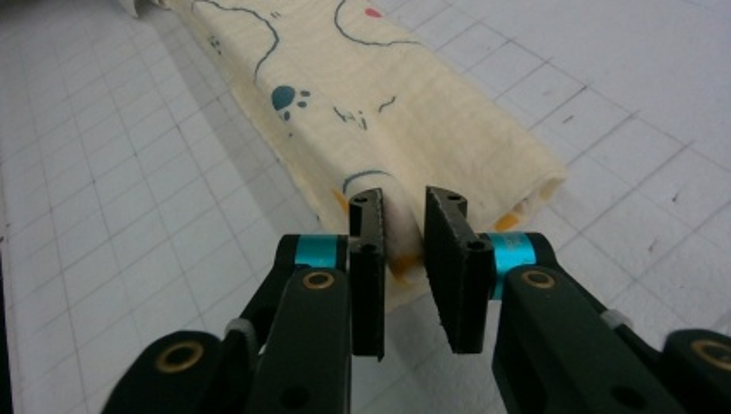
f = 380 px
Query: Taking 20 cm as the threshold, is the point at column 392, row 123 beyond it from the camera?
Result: no
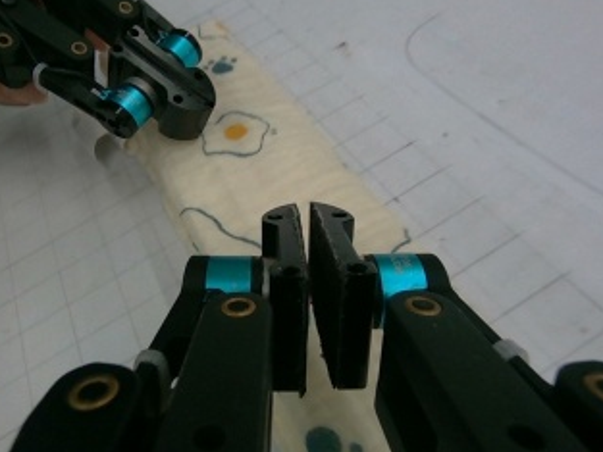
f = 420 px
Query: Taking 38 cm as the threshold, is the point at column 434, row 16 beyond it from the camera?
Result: no
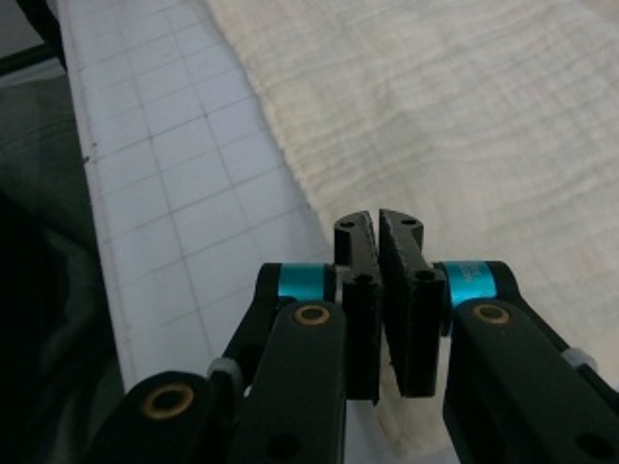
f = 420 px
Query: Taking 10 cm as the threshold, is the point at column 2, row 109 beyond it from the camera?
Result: yes
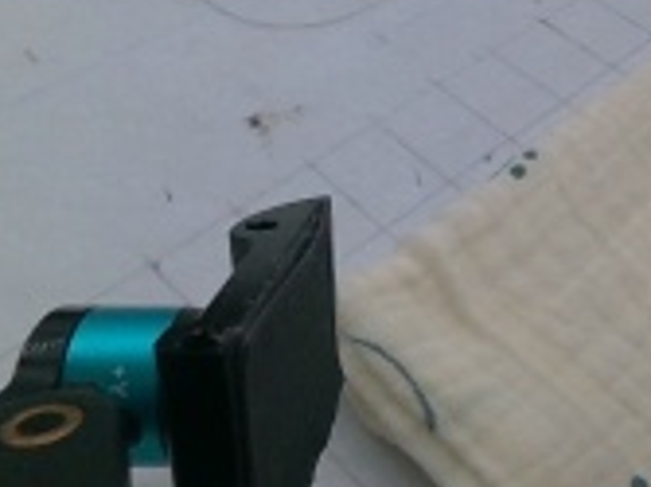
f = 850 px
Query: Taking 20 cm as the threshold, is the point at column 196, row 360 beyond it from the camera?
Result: no
